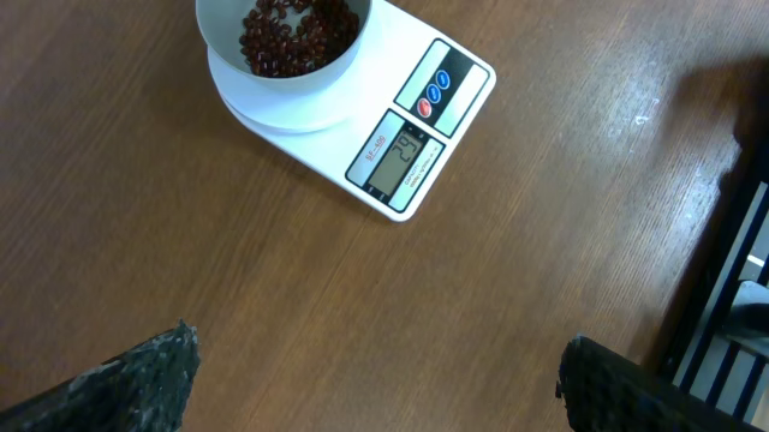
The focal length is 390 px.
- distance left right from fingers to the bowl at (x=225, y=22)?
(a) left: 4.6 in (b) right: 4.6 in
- a
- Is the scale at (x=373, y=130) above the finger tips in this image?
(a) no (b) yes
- b
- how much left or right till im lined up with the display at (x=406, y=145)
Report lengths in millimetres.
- right: 17 mm
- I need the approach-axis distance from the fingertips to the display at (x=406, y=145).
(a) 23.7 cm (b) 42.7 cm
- a
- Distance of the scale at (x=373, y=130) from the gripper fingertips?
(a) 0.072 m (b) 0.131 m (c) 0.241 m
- c
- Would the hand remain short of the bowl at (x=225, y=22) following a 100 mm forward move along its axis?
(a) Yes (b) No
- a
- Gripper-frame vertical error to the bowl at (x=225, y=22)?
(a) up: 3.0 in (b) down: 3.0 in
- a
